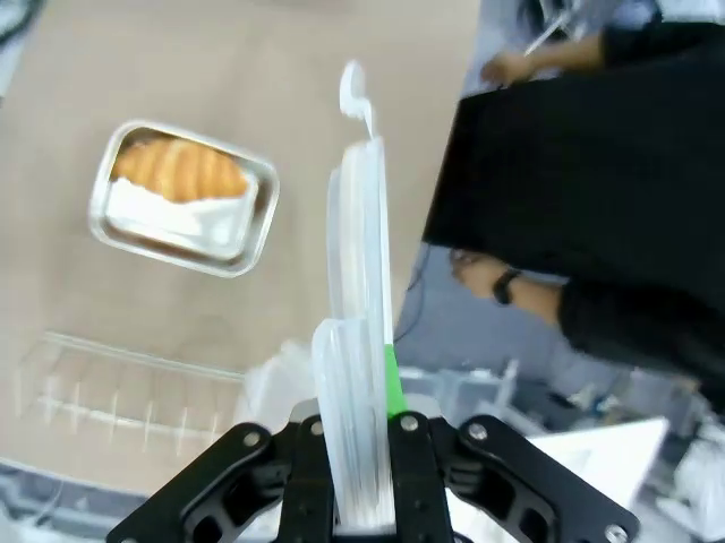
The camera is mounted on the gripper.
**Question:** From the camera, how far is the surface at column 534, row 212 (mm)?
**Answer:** 532mm.

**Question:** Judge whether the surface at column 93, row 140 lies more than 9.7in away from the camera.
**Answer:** Yes.

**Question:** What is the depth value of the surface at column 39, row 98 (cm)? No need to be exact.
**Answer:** 33cm.

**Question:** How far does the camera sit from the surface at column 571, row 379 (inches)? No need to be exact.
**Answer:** 87in.

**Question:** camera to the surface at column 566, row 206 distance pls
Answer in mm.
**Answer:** 482mm.

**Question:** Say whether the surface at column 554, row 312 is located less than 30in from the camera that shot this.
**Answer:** Yes.

